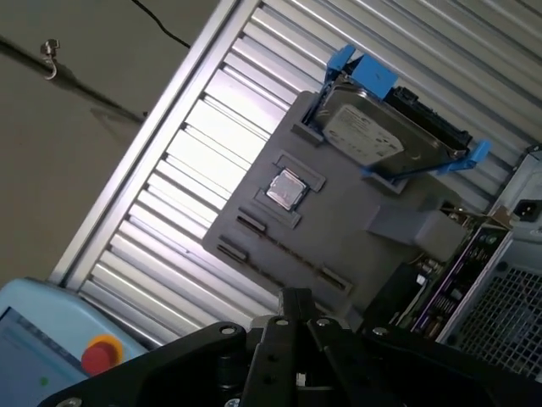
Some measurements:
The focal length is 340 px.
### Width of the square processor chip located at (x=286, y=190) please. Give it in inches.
Looks like 1.4 in.

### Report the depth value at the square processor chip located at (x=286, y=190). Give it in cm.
The square processor chip located at (x=286, y=190) sits about 35.4 cm away.

